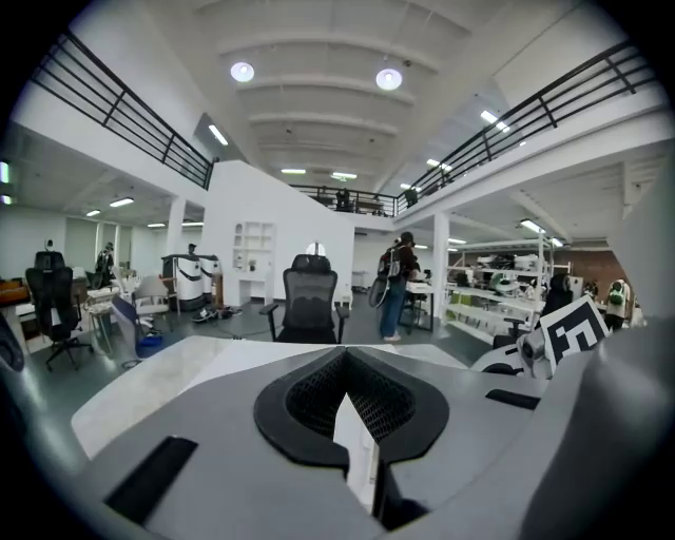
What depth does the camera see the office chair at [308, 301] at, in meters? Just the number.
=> 1.41
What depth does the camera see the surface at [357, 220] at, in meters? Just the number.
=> 4.92
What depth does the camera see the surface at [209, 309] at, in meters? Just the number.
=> 2.15
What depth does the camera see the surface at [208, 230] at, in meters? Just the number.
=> 3.10
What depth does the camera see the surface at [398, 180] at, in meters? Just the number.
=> 6.78
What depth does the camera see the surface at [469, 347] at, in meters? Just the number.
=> 1.77
